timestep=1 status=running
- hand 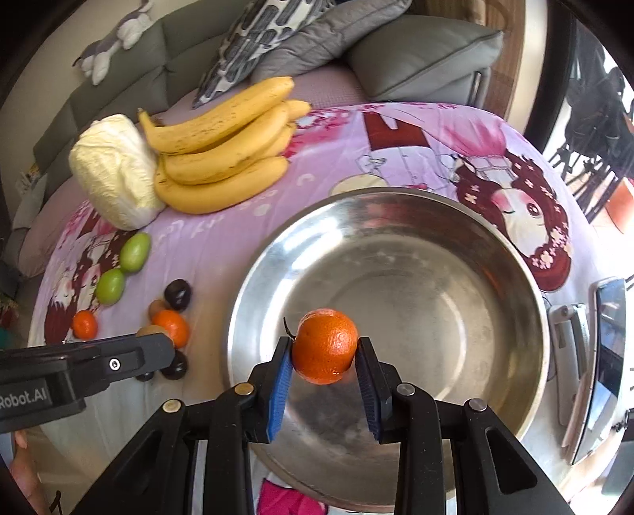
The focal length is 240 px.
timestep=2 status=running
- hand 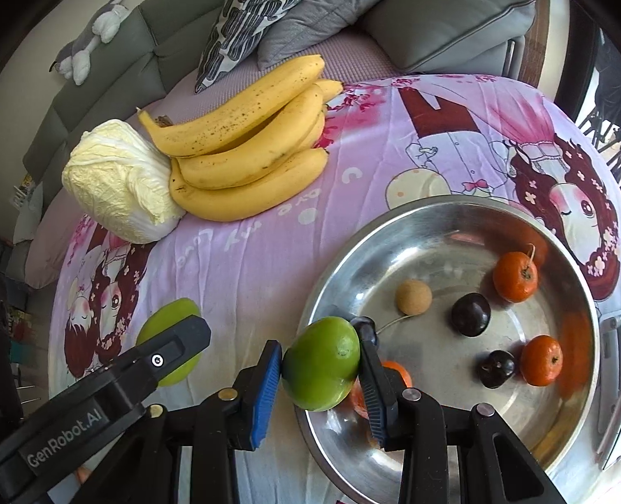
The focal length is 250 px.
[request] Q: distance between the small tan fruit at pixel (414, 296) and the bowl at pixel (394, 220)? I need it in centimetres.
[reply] 5.5 centimeters
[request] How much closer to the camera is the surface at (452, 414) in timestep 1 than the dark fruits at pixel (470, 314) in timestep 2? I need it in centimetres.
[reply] 7.4 centimeters
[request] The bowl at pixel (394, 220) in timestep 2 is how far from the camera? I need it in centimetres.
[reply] 17.3 centimeters
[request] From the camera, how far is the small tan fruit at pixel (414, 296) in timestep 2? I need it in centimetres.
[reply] 15.7 centimeters
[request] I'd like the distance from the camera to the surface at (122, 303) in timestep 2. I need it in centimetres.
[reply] 27.9 centimeters
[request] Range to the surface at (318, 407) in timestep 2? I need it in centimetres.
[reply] 9.9 centimeters
